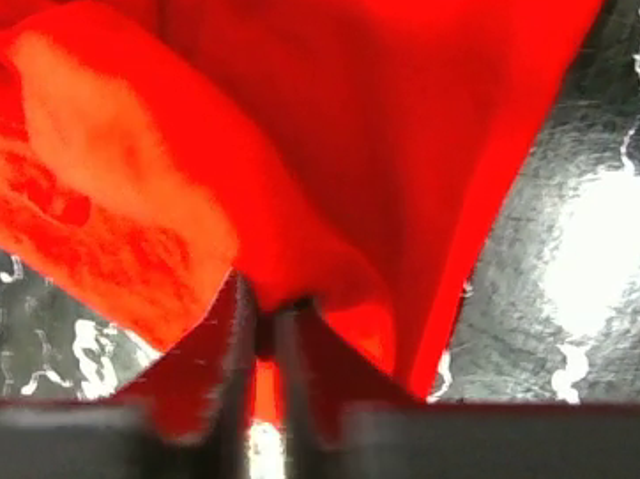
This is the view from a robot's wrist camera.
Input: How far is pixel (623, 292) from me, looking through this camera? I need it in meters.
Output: 0.187
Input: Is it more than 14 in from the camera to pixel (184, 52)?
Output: No
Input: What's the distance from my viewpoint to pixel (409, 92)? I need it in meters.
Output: 0.182
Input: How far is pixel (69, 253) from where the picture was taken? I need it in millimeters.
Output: 252
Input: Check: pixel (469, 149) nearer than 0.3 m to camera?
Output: Yes
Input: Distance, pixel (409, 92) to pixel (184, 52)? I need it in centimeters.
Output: 7.1
